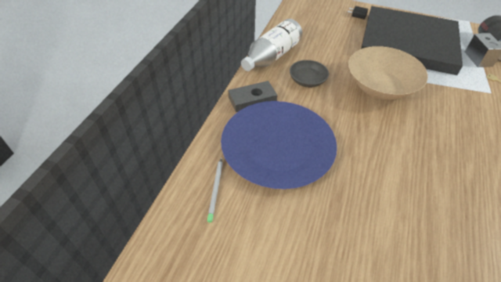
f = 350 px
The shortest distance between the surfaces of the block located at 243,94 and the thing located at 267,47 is 0.044 metres.
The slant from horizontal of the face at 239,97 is 0 degrees.
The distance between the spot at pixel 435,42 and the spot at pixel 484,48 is 0.110 metres.
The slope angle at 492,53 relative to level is 90 degrees.
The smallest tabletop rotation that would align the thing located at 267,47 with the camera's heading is 38 degrees.
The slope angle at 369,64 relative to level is 48 degrees.
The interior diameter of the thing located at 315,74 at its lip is 0.088 metres.
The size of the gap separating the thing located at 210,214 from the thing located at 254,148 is 0.011 metres.
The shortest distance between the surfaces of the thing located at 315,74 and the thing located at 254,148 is 0.072 metres.
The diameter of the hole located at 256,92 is 0.026 metres.
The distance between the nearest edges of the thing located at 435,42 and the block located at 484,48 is 0.023 metres.
